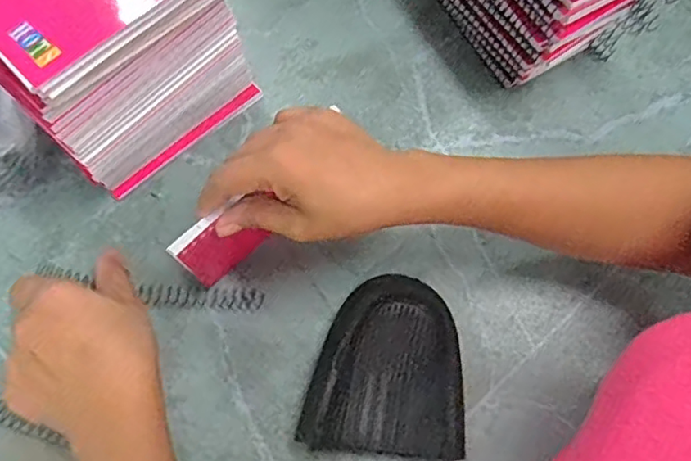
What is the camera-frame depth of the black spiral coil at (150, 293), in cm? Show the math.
Edge pixels: (37, 274), (264, 297)
True size parallel to the image plane: about 15.3 cm
Apparent size = sqrt((264 - 37)^2 + (297 - 274)^2) = 228 px
Focal length: about 580 px
Depth = focal length * true size / apparent size = 580 * 15.3 / 228 = 38.9 cm
